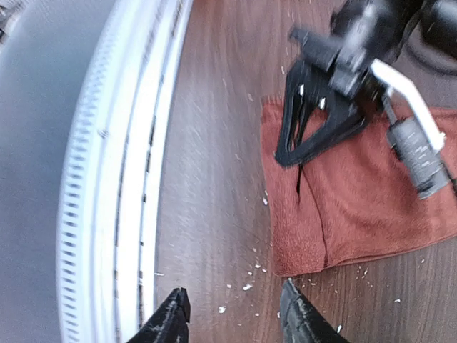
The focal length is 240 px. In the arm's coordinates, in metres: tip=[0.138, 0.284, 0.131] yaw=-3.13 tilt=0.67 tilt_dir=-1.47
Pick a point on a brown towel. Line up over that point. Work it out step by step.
Brown towel: pixel (355, 211)
Spot straight below the gripper: (244, 264)
Offset right in the image ≈ 0.104 m
Offset up in the image ≈ 0.043 m
Image right, in the arm's axes = (cos(yaw), sin(yaw)) = (cos(-3.13), sin(-3.13)) = (-1.000, -0.012)
Image up, in the arm's axes = (-sin(yaw), cos(yaw)) = (0.012, -1.000)
Move = offset right · image right + offset up · image up = 0.104 · (-1.000, -0.012) + 0.043 · (0.012, -1.000) = (-0.103, -0.044) m
Goal = tip + move = (0.138, 0.284) + (-0.103, -0.044) = (0.035, 0.240) m
Length of the move = √((-0.103)² + (-0.044)²) = 0.112 m
Lined up before moving (within 0.02 m)? 0.112 ≥ 0.02, so no
